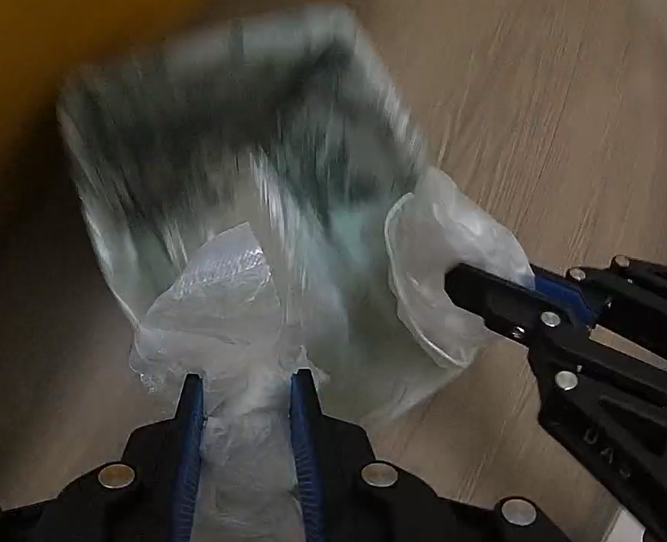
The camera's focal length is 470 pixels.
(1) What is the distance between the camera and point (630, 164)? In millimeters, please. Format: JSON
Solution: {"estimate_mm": 737}
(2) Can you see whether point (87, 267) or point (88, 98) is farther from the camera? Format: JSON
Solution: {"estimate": "point (87, 267)"}
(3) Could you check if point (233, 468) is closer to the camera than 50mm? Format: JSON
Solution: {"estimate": false}
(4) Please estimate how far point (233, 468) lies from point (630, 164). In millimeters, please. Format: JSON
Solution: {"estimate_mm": 892}
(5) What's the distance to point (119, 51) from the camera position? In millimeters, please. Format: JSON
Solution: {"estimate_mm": 315}
